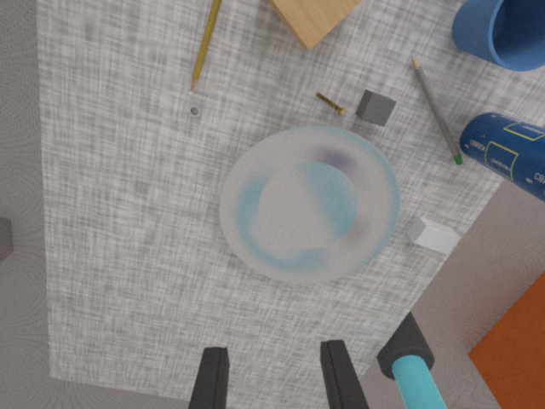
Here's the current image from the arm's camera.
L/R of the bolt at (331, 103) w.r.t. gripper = right
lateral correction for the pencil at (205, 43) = left: 5.6cm
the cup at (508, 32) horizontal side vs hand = right
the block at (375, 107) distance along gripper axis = 24.0cm
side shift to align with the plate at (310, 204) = right: 5.7cm
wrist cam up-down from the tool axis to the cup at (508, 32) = up: 11.8cm
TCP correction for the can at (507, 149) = right: 22.1cm, up: 2.2cm
